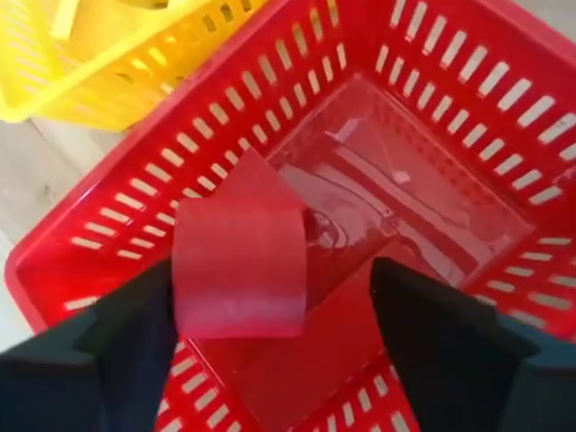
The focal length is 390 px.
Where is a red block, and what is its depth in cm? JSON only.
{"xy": [237, 267], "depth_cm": 9.5}
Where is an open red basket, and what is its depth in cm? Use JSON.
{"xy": [536, 176], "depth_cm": 13.0}
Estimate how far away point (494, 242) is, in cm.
14.0
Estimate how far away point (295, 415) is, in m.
0.145
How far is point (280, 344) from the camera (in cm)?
15.0
